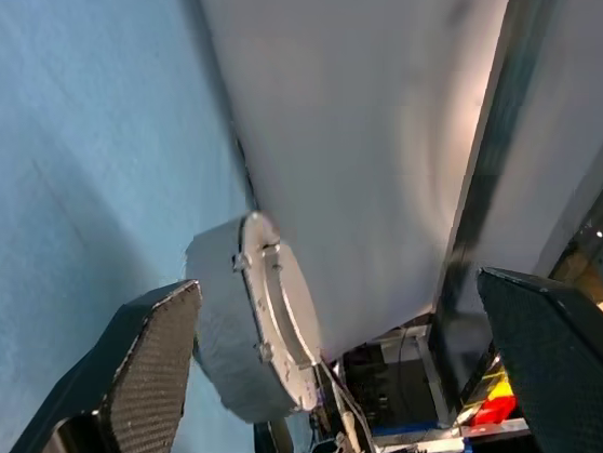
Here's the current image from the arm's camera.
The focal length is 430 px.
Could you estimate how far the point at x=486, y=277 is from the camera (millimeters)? 104 mm
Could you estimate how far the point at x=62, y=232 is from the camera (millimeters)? 178 mm
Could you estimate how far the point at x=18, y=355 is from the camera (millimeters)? 144 mm
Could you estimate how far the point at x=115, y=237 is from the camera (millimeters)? 225 mm
